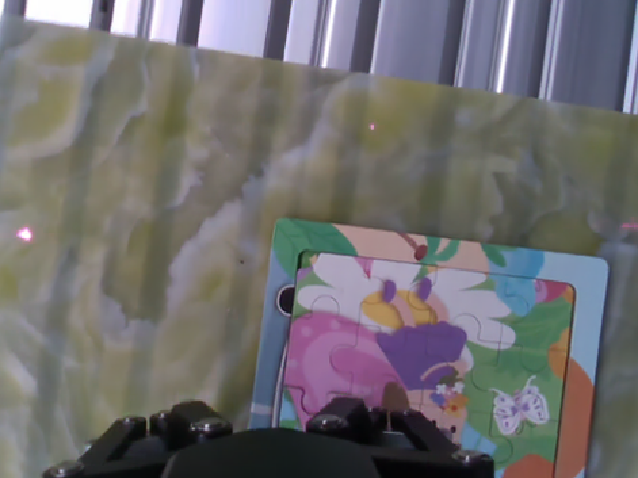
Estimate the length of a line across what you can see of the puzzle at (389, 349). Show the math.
Physical size ≈ 14.6 cm
Endpoints: (263, 333), (593, 375)
Apparent size = √((593 - 263)² + (375 - 333)²) = 333 px
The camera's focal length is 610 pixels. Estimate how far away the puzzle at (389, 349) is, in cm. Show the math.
Depth = focal length · physical size / apparent size = 610 · 14.6 / 333 = 26.7 cm
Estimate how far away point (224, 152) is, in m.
0.28
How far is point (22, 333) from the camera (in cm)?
27.6
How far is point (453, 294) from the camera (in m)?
0.27
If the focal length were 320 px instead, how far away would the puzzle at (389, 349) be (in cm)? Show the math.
Depth = focal length · physical size / apparent size = 320 · 14.6 / 333 = 14.0 cm
